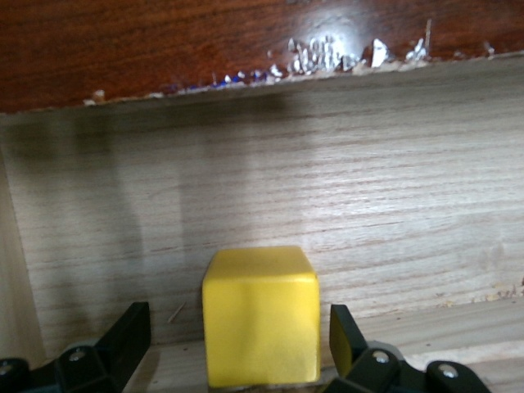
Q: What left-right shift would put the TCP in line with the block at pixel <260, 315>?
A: Right by 0.4 in.
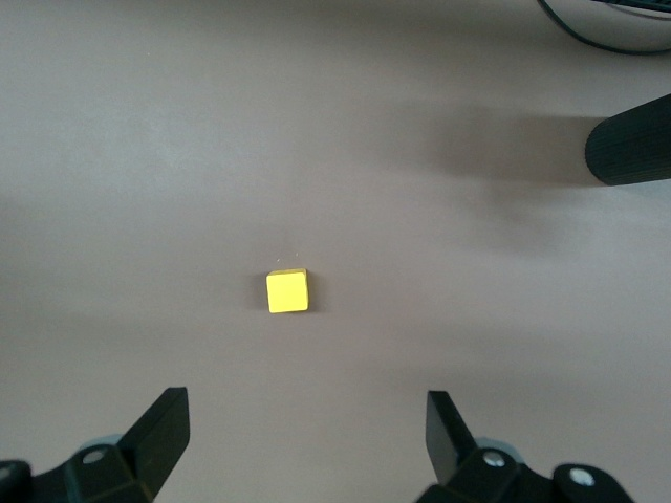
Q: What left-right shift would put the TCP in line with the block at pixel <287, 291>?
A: Left by 2.0 in.
